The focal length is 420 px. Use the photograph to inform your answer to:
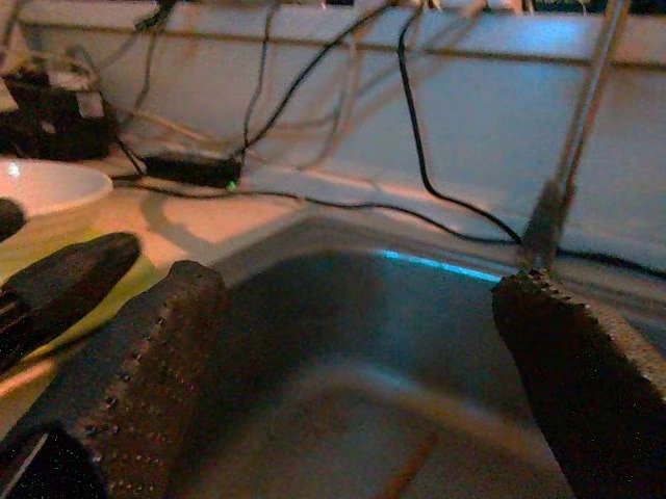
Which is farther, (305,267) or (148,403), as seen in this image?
(305,267)

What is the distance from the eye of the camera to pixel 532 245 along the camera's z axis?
0.408 metres

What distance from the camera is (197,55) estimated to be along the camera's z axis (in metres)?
0.590

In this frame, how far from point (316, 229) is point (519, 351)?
0.398 meters

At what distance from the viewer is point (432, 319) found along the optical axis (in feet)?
1.459

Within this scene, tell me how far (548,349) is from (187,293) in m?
0.071

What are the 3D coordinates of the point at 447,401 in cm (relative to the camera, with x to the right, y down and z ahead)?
(12.4, 17.4, 45.3)

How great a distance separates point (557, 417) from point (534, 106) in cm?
42.2

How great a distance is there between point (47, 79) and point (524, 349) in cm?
79.0

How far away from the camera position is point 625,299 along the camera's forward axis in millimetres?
383

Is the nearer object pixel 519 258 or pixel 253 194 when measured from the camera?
pixel 519 258

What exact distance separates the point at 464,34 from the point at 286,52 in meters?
0.220

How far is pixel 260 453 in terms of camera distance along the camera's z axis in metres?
0.391

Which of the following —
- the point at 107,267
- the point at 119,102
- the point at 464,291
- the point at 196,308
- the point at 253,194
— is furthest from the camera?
the point at 119,102

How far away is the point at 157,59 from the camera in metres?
0.628

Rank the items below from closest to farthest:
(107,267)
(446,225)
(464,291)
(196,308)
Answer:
(196,308), (107,267), (464,291), (446,225)

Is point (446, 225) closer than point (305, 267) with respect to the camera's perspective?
No

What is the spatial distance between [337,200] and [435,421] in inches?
11.50

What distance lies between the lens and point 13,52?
717 mm

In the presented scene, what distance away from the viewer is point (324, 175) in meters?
0.569

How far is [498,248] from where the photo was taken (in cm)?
46.3

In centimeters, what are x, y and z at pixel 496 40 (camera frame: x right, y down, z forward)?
(16.1, -20.2, 41.2)

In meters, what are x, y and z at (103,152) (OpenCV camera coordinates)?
(-0.386, -0.151, 0.692)
